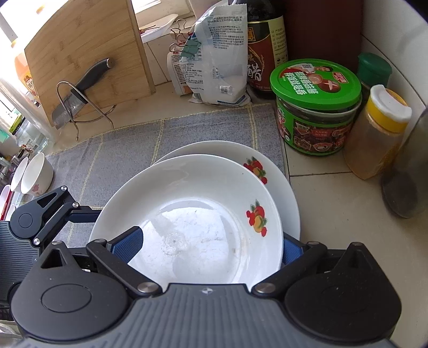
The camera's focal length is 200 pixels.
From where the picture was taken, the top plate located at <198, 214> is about 16 centimeters away.
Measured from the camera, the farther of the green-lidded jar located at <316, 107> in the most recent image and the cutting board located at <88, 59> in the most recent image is the cutting board.
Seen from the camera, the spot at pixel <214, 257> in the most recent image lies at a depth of 14 centimeters.
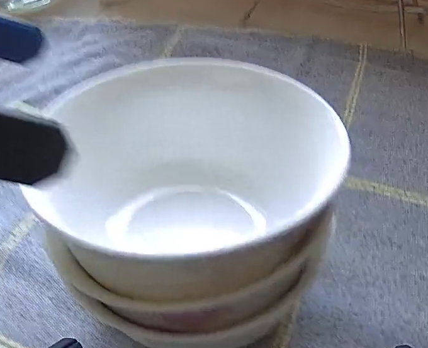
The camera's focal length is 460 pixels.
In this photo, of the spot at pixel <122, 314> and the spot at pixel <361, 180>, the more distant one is the spot at pixel <361, 180>.
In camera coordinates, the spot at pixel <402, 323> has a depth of 19 centimeters.
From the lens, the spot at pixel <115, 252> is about 12 centimeters away.
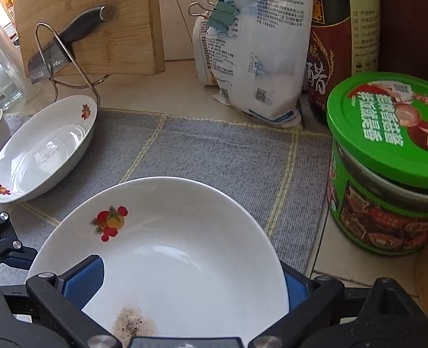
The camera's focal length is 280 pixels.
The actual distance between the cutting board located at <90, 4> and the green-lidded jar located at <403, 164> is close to 35 centimeters.
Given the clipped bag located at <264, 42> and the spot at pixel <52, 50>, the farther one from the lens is the spot at pixel <52, 50>.
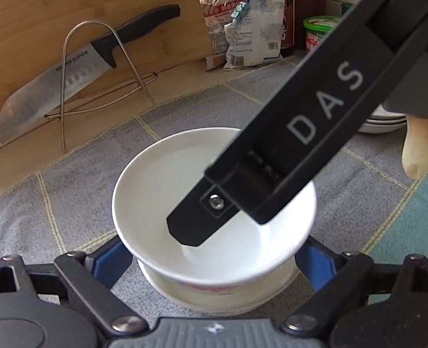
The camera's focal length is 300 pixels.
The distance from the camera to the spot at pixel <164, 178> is 18 centimeters.
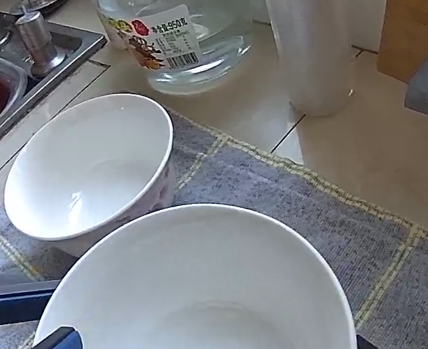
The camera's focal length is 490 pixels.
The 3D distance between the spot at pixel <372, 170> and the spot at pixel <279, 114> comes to 8 centimeters.
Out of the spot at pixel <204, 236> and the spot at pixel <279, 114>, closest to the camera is the spot at pixel <204, 236>.
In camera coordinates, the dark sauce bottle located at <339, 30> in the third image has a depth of 17 centimeters.
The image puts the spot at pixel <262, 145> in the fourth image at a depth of 6 centimeters.
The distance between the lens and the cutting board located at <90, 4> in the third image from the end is 27 centimeters.
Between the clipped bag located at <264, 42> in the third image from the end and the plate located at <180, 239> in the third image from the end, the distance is 16 centimeters.
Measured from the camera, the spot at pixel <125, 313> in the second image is 14 centimeters away.
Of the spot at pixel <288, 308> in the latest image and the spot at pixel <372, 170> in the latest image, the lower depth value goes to the spot at pixel <288, 308> in the latest image.
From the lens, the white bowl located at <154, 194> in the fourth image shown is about 17 centimeters away.
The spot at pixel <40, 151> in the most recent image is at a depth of 31 centimeters.
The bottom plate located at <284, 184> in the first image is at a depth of 16 centimeters.
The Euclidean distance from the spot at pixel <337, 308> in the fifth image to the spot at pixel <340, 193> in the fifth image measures 16 centimeters.
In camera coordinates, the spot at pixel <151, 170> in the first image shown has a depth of 17 centimeters.
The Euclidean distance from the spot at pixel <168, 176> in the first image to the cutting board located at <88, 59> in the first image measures 29 centimeters.
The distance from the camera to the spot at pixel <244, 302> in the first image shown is 5 centimeters.
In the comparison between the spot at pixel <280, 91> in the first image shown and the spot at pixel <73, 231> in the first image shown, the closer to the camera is the spot at pixel <280, 91> in the first image shown.
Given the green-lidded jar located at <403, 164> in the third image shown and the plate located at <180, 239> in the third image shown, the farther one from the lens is the plate.
